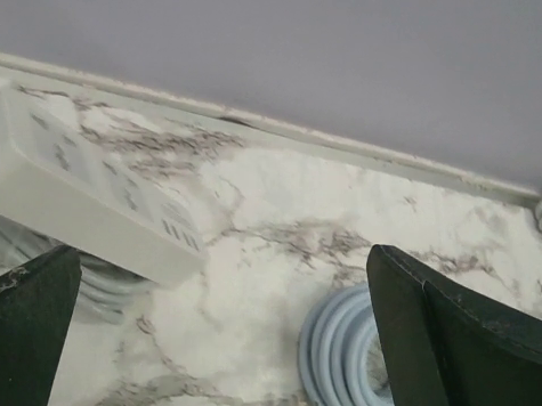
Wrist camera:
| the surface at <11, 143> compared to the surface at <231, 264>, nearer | the surface at <11, 143> |
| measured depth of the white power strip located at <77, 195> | 8.6 inches |
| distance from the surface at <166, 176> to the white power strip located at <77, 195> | 5.7 inches |
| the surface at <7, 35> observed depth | 12.7 inches |
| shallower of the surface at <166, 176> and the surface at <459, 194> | the surface at <166, 176> |
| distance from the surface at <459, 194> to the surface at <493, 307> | 16.6 inches |
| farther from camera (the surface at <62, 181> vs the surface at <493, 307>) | the surface at <62, 181> |
